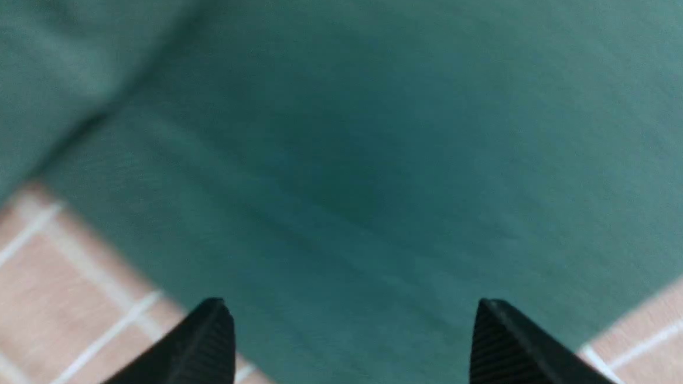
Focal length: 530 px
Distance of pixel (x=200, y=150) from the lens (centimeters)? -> The depth is 14.8 cm.
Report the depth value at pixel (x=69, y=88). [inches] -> Close to 5.7 in.
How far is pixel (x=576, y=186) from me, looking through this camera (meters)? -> Estimated at 0.150 m.
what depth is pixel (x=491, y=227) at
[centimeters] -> About 15.4 cm.
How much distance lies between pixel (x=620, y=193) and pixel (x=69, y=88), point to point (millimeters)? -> About 155 mm apart.
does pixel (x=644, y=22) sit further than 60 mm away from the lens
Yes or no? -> yes
